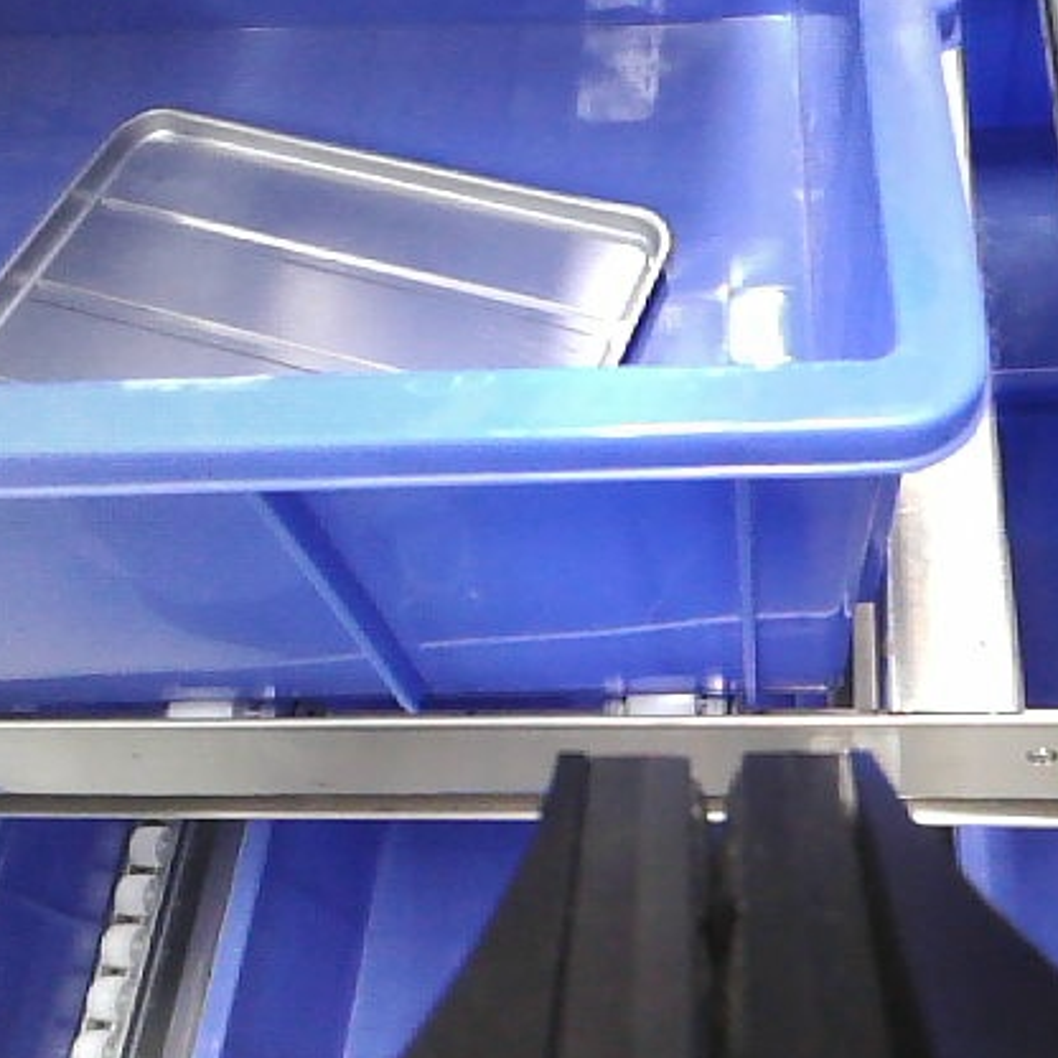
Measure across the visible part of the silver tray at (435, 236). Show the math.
Real span ≈ 25.3 cm
Edges: (20, 249), (666, 229)
Apparent span = √((666 − 20)² + (249 − 229)²) = 646 px
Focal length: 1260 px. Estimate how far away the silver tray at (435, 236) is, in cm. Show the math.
Depth = focal length × real span / apparent span = 1260 × 25.3 / 646 = 49.3 cm
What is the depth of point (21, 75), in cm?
56.0
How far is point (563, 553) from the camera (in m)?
0.301
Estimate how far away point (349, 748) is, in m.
0.396
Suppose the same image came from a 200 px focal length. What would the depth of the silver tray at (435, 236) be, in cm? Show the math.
Depth = focal length × real span / apparent span = 200 × 25.3 / 646 = 7.8 cm
